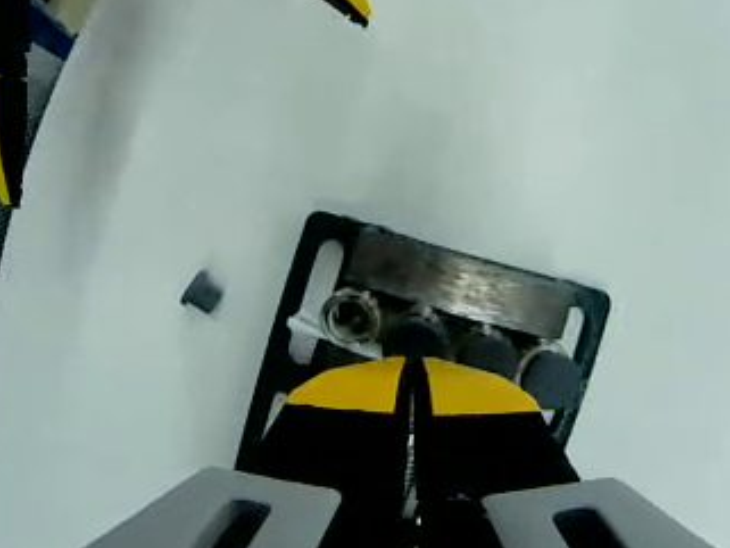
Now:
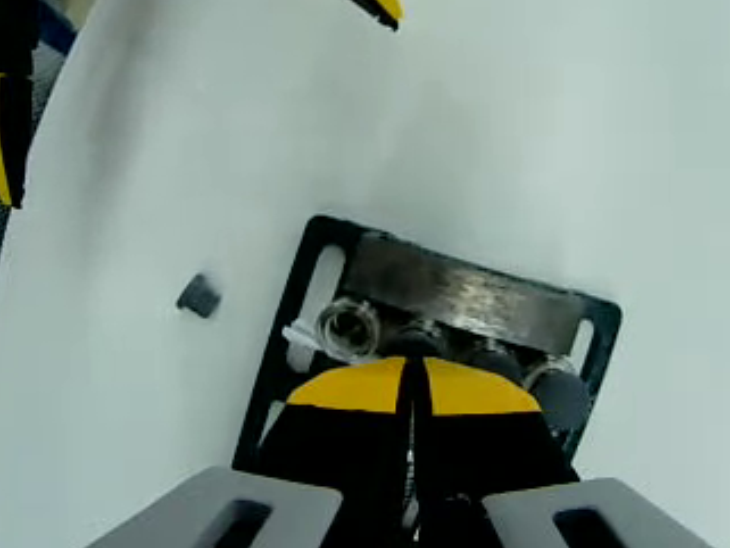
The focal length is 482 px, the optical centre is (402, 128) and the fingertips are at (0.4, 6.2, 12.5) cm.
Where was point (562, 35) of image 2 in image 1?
[542, 33]
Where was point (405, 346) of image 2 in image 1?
[406, 335]
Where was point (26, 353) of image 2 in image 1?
[26, 354]
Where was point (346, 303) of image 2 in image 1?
[348, 293]
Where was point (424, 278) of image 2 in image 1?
[420, 268]
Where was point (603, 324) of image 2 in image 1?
[593, 310]
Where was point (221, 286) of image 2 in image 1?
[224, 282]
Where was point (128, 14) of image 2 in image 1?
[122, 20]
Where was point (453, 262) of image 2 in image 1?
[447, 252]
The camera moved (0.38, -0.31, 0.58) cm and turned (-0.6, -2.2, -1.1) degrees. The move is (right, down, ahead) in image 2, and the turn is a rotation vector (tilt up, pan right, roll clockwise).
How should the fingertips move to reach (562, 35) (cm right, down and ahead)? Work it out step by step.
Match in image 1: (542, 33)
Lens distortion: small
Without the rotation = (542, 33) rotated by (0.6, 2.2, 1.1) degrees = (565, 29)
Disparity in y = 29 - 35 = -6 px, too small to triangulate
Depth ~ 21.7 cm
Right of the camera ~ 7.6 cm
Down from the camera ~ -4.4 cm
Offset = (right, down, depth) - fingertips = (7.6, -4.4, 21.7) - (0.4, 6.2, 12.5) = (7.2, -10.6, 9.2) cm
Between the fingers? no
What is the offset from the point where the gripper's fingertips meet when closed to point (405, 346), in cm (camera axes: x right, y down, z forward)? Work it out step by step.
Match in image 1: (406, 335)
Lens distortion: too large to triangulate
Depth ~ 13.6 cm
Right of the camera ~ 0.1 cm
Down from the camera ~ 6.6 cm
Offset = (right, down, depth) - fingertips = (0.1, 6.6, 13.6) - (0.4, 6.2, 12.5) = (-0.3, 0.4, 1.1) cm
Between the fingers? maybe
